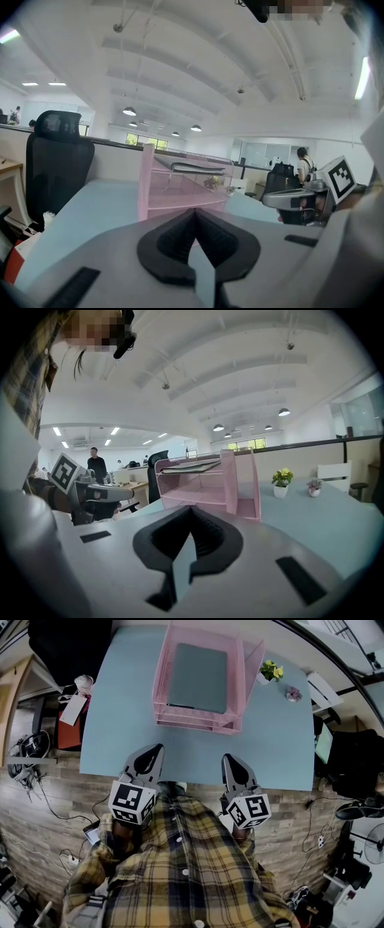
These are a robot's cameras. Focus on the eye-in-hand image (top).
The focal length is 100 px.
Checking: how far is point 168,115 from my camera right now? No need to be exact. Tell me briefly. Around 5.2m.
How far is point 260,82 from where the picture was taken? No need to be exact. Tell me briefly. Its depth is about 2.4m.
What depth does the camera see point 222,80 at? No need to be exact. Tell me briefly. Its depth is about 2.8m.
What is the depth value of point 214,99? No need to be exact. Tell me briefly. The depth is 3.9m.
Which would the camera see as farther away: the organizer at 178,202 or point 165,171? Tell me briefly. The farther one is the organizer at 178,202.
